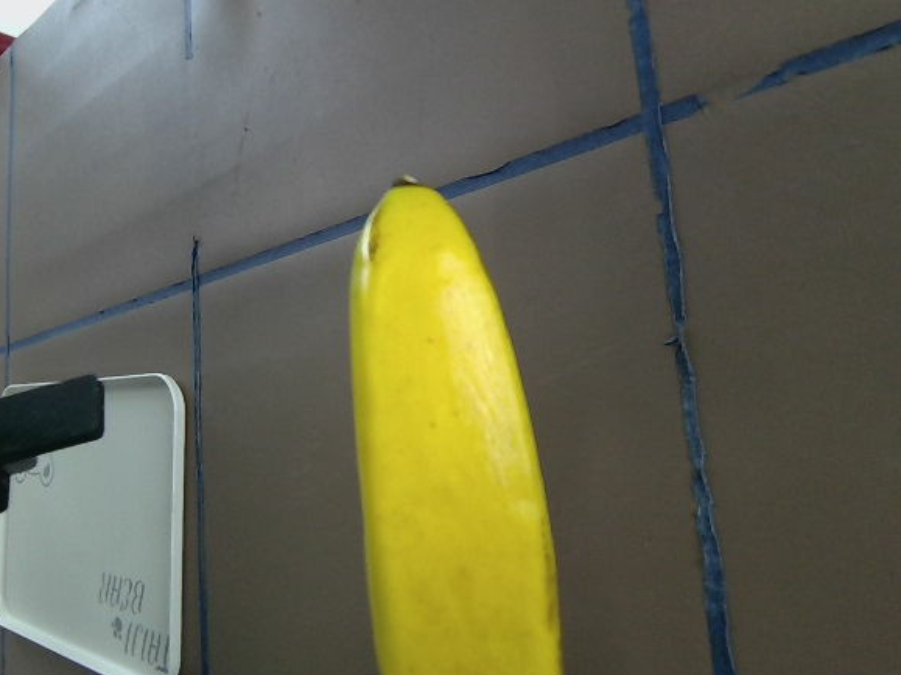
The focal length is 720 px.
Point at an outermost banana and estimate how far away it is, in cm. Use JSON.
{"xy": [462, 591], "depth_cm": 11.6}
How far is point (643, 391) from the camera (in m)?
0.351
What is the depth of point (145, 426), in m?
0.647
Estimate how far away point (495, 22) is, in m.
0.426
